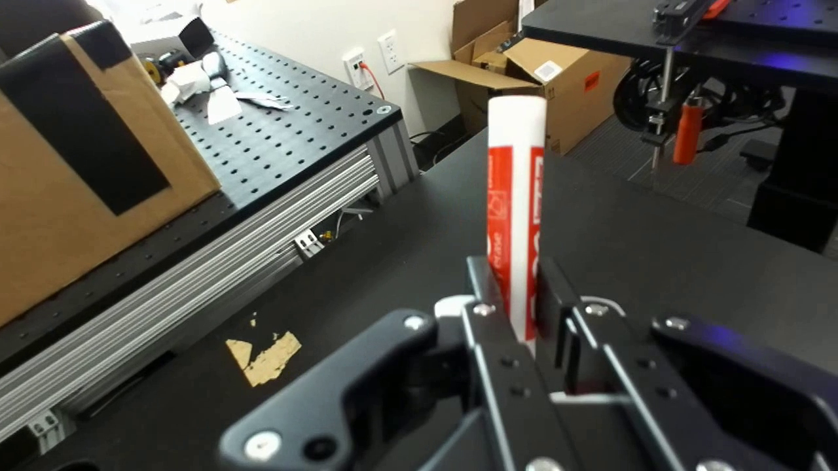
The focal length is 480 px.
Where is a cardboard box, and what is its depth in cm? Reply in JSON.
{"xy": [568, 74], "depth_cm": 130.3}
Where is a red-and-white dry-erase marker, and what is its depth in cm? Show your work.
Location: (516, 112)
Opposite edges: (487, 221), (540, 223)
Apparent span = √((540 − 487)² + (223 − 221)²) = 53 px
Actual span ≈ 1.7 cm
Depth = focal length × actual span / apparent span = 480 × 1.7 / 53 = 15.4 cm
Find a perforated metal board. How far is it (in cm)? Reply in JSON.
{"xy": [269, 148], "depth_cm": 46.9}
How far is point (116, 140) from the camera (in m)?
0.362
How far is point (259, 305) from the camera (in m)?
0.450
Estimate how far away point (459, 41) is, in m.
1.459
